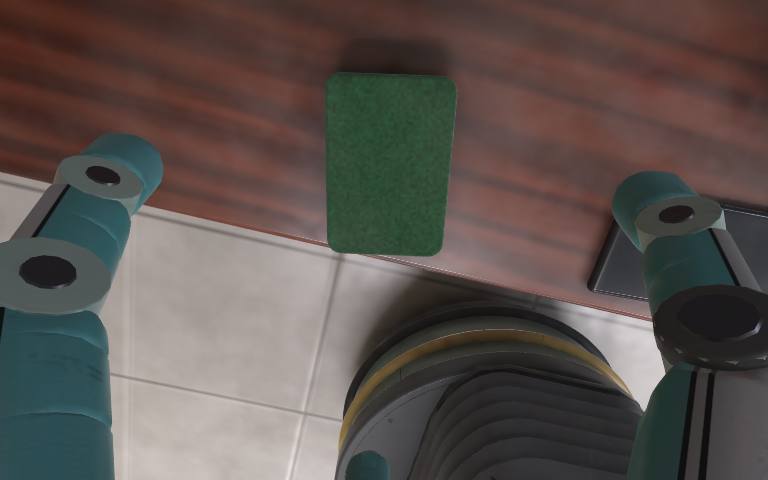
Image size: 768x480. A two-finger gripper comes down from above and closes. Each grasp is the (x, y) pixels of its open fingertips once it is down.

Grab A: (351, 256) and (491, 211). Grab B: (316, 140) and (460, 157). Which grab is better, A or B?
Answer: B

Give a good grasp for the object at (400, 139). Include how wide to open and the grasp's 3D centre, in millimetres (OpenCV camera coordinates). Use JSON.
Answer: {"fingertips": [[313, 162], [463, 165]], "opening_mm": 86, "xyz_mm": [2, -44, 234]}

